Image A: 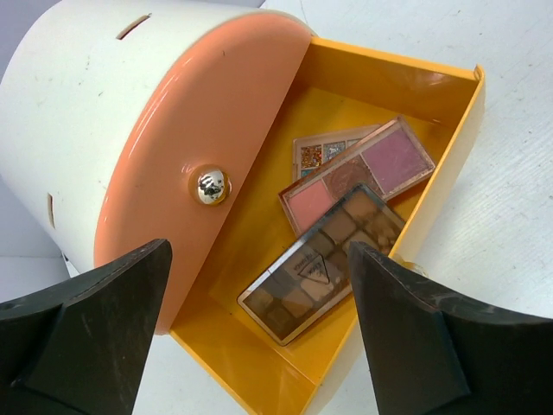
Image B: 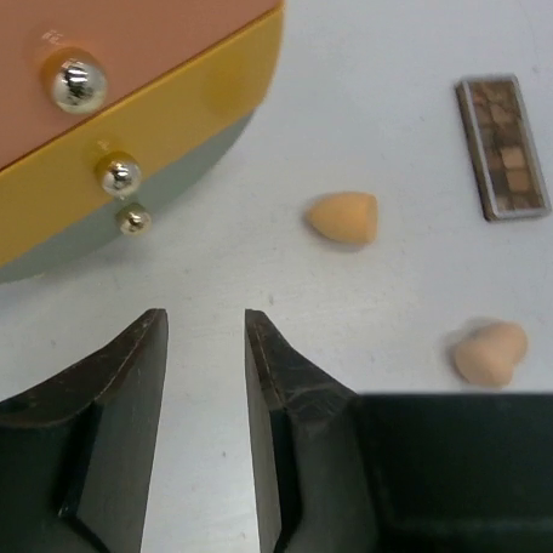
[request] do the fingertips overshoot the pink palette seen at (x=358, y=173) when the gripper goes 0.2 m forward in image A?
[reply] Yes.
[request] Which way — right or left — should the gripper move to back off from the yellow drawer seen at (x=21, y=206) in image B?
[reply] Right.
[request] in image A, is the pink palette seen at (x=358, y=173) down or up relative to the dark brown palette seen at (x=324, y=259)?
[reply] Up.
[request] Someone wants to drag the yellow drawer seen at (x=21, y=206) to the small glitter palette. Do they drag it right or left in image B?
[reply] Right.
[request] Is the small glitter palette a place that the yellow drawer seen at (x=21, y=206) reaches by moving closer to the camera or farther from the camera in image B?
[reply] Farther.
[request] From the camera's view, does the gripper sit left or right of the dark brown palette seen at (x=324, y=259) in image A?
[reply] Left.
